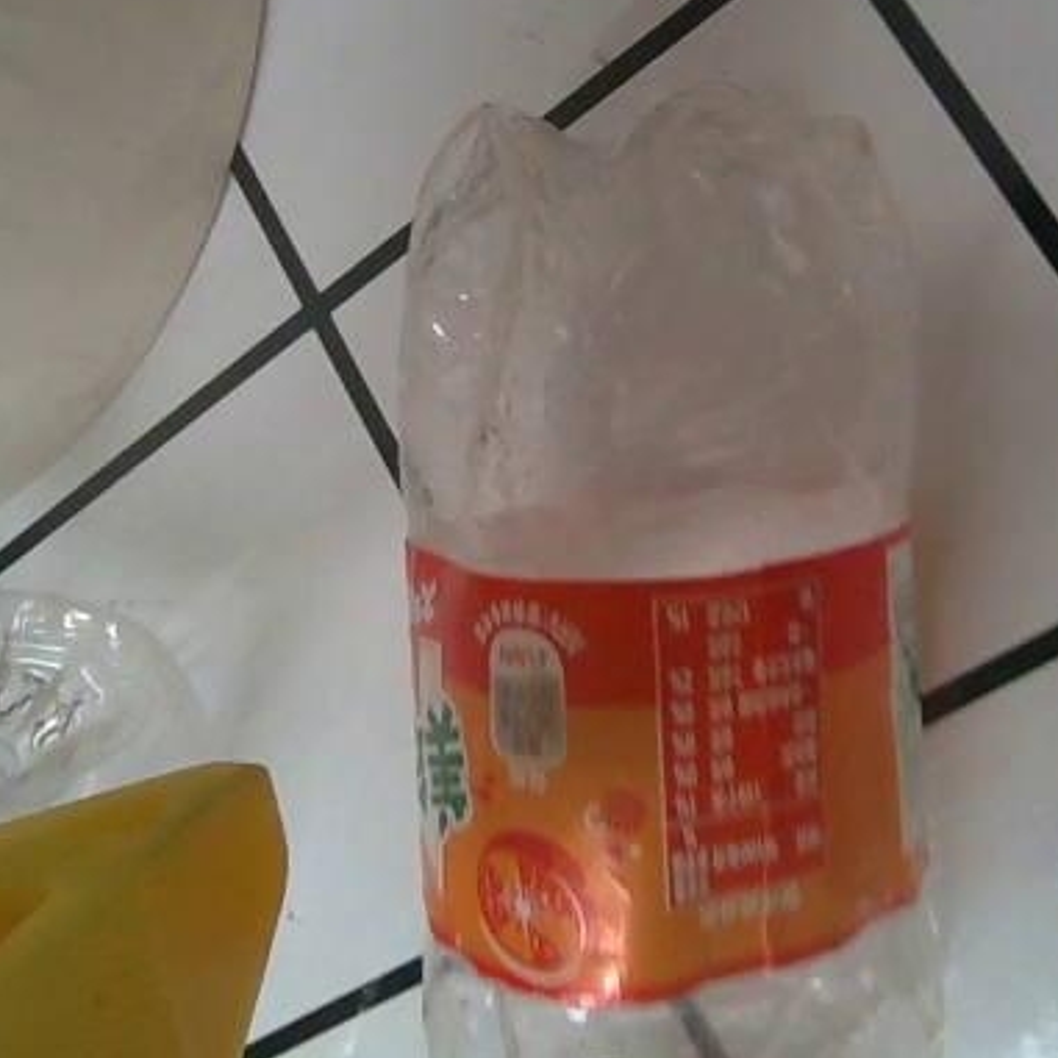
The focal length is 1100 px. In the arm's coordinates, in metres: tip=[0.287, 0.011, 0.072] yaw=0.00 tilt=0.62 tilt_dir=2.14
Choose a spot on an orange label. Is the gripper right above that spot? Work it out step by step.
Orange label: at (656, 681)
Spot straight below the gripper: (714, 786)
Offset right in the image: about -0.004 m
Offset up in the image: about 0.010 m
Image right, in the arm's axes = (cos(yaw), sin(yaw)) = (cos(0.00), sin(0.00)) = (1.000, 0.000)
Image up, in the arm's axes = (-sin(yaw), cos(yaw)) = (0.000, 1.000)
Move = offset right * image right + offset up * image up = -0.004 * (1.000, 0.000) + 0.010 * (0.000, 1.000) = (-0.004, 0.010) m
New position = tip + move = (0.287, 0.011) + (-0.004, 0.010) = (0.283, 0.021) m
Distance to move = sqrt((-0.004)^2 + 0.010^2) = 0.011 m
Lined up (within 0.02 m)? 0.011 < 0.02, so yes
